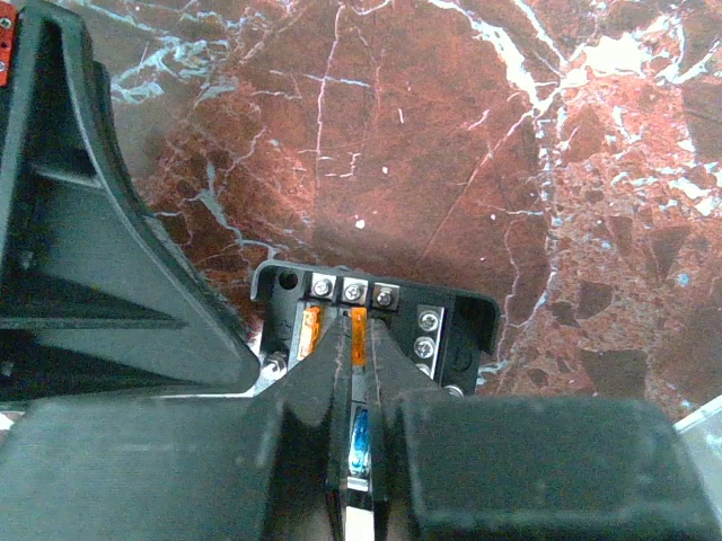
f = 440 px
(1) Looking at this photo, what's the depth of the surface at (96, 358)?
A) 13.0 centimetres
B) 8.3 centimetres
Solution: A
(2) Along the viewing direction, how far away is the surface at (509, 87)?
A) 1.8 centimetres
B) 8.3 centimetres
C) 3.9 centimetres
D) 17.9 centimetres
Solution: D
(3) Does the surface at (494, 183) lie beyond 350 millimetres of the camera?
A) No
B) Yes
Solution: A
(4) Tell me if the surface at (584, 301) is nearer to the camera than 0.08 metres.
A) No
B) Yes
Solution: A
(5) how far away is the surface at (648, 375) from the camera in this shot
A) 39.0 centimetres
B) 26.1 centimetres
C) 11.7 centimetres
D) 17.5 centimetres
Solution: D
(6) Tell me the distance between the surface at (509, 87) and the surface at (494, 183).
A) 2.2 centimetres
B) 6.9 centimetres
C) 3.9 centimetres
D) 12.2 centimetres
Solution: C
